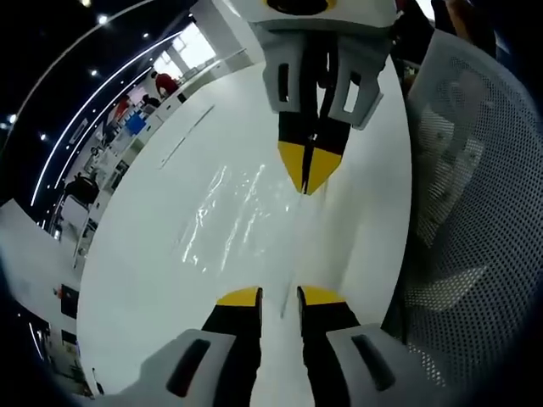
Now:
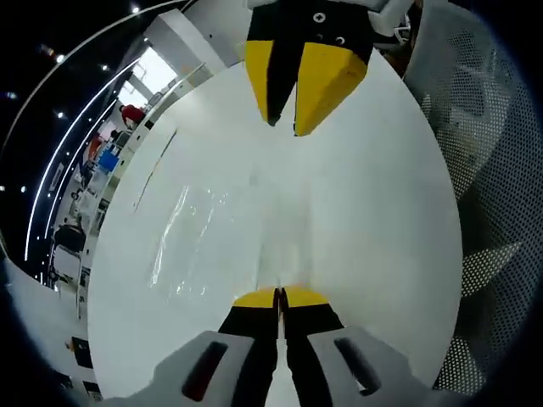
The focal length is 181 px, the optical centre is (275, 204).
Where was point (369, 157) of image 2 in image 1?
[352, 152]
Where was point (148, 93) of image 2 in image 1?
[184, 67]
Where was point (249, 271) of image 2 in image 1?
[249, 214]
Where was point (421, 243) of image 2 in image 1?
[374, 215]
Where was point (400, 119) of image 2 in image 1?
[388, 129]
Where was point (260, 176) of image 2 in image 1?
[273, 153]
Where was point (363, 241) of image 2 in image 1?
[331, 204]
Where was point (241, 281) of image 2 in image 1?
[241, 220]
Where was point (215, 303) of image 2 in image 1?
[217, 235]
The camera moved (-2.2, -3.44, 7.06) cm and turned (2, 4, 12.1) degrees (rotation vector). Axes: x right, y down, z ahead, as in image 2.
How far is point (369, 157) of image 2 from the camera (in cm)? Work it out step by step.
Match in image 1: (352, 152)
Lens distortion: too large to triangulate
Estimated depth: about 16.0 cm
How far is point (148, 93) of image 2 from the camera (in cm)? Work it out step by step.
Match in image 1: (184, 67)
Lens distortion: too large to triangulate
Estimated depth: about 358.2 cm
